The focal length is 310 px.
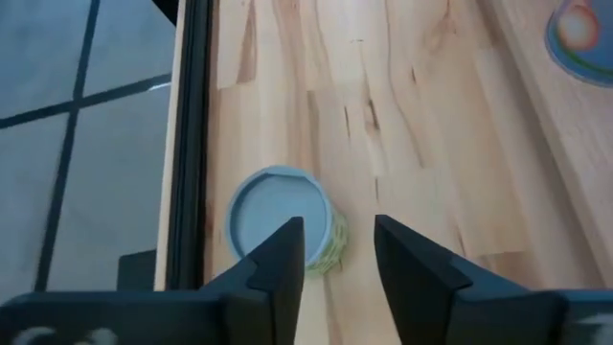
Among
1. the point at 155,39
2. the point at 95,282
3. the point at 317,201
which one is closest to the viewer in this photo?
the point at 317,201

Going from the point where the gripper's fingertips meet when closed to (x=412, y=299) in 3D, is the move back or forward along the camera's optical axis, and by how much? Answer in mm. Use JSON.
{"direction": "back", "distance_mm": 33}

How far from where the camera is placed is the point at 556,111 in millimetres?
203

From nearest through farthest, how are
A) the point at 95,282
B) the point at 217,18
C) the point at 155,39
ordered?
the point at 217,18, the point at 95,282, the point at 155,39

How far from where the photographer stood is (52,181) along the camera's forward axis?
1448 mm

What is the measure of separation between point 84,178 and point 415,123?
1605mm

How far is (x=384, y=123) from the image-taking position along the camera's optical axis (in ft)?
0.770

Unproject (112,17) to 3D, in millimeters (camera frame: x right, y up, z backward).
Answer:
(-1093, 876, -1703)

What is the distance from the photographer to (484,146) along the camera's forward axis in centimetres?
21.0

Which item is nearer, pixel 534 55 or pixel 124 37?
pixel 534 55

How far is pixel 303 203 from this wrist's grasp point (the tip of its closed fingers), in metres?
0.070

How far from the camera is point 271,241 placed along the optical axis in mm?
83

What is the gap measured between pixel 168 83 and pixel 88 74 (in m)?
0.550

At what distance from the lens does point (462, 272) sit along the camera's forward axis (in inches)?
2.57

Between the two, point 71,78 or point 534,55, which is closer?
point 534,55

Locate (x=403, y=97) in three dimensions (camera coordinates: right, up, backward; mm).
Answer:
(72, 60, -237)

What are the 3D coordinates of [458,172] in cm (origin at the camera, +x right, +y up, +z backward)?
(10.1, 0.3, -20.9)

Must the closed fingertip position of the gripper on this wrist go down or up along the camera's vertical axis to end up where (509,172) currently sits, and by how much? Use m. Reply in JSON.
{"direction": "up", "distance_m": 0.021}

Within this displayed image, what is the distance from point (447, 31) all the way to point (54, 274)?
1.653 m

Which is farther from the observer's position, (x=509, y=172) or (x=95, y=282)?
(x=95, y=282)

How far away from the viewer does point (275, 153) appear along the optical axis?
0.828 feet

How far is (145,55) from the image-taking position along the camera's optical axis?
153.8 cm

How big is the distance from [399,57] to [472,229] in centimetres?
14.2

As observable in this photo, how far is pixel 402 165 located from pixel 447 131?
0.040 m

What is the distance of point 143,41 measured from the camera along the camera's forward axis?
1.573 m

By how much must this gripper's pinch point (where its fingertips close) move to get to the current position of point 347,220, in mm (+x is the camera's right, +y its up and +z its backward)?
(16, -13, -109)

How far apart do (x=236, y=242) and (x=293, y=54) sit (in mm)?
181
